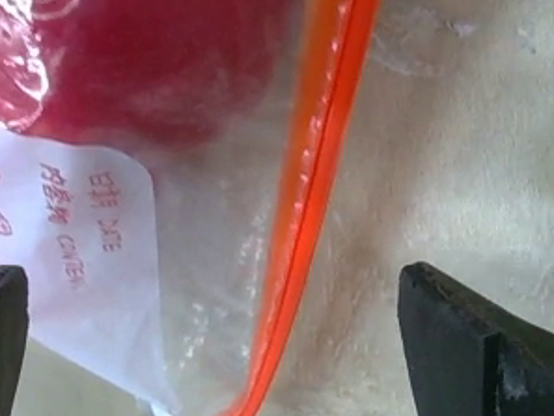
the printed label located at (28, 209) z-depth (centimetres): 16.0
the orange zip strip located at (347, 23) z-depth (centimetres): 13.3
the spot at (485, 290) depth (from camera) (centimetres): 17.9
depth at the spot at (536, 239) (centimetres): 16.5
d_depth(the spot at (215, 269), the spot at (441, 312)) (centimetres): 7.5
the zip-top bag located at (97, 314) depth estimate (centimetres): 19.1
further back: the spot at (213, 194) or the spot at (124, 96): spot at (213, 194)
